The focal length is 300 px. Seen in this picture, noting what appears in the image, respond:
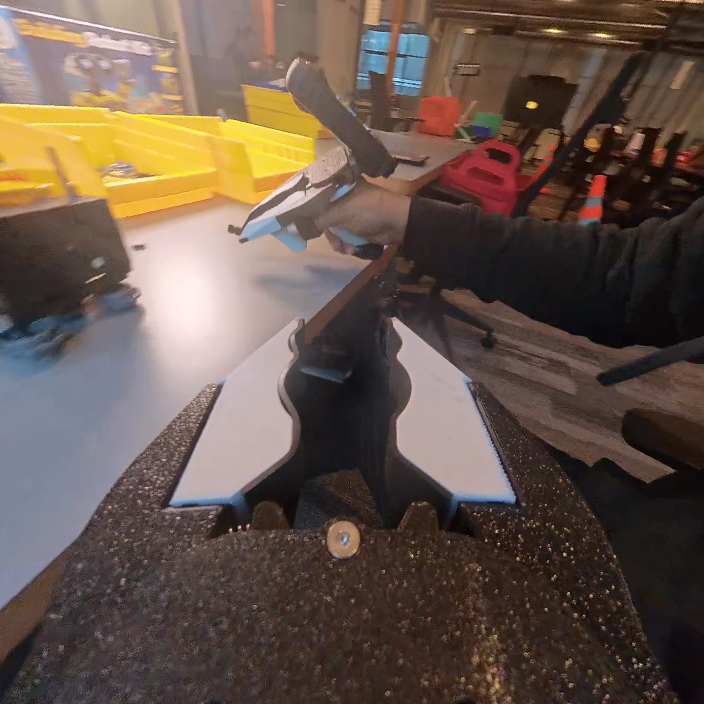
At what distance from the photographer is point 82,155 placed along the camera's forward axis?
0.39 m

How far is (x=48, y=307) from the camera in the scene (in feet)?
0.74

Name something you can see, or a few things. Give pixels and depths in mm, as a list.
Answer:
- red bag [484,175]: 917 mm
- dark sleeve [495,244]: 326 mm

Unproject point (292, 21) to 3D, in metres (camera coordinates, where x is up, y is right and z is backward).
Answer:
(4.100, -0.735, -3.667)

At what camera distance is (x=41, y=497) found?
0.529 ft

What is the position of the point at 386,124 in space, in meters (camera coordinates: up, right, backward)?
(2.102, 0.316, -2.724)

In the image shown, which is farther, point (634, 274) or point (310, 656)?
point (634, 274)

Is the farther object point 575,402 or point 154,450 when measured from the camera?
point 575,402

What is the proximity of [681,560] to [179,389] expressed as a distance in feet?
1.18

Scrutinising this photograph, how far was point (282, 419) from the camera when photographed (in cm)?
8.1

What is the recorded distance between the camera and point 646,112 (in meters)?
4.47

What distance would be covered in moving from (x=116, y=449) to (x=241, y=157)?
525mm

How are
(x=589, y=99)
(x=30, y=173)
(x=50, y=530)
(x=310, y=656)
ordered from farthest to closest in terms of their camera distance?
(x=589, y=99)
(x=30, y=173)
(x=50, y=530)
(x=310, y=656)

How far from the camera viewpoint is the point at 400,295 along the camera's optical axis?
4.962 feet

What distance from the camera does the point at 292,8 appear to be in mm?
3625

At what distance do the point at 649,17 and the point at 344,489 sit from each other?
23.900 ft

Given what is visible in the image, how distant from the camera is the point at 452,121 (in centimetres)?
295.7

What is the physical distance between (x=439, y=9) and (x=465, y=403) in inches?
296.81
